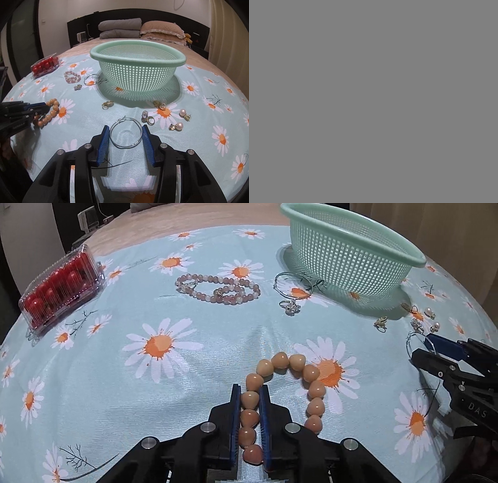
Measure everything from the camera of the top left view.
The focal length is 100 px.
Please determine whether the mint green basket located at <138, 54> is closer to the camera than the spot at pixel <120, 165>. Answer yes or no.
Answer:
no
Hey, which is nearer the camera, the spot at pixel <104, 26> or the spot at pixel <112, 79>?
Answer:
the spot at pixel <112, 79>
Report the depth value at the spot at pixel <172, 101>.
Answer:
0.17 m
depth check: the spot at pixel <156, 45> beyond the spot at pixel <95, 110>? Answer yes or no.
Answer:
yes
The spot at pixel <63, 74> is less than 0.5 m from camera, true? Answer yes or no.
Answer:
yes
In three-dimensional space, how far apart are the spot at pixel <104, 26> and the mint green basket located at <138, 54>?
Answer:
1.30 m
